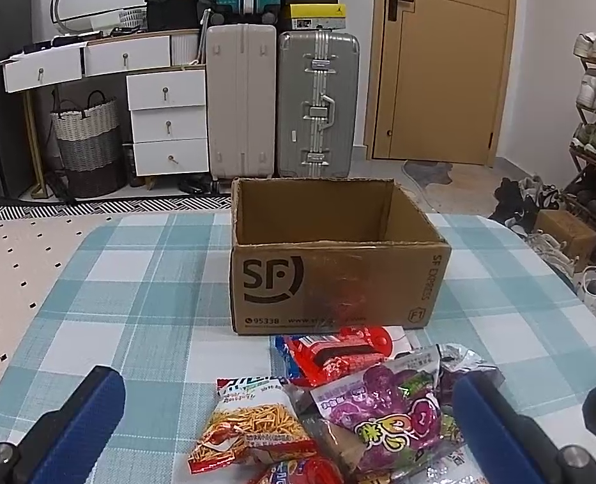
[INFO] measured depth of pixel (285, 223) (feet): 2.0
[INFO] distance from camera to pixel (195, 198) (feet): 7.2
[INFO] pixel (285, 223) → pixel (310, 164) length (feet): 5.7
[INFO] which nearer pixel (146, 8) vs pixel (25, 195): pixel (146, 8)
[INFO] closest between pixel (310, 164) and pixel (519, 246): pixel (519, 246)
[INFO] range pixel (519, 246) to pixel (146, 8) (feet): 7.1
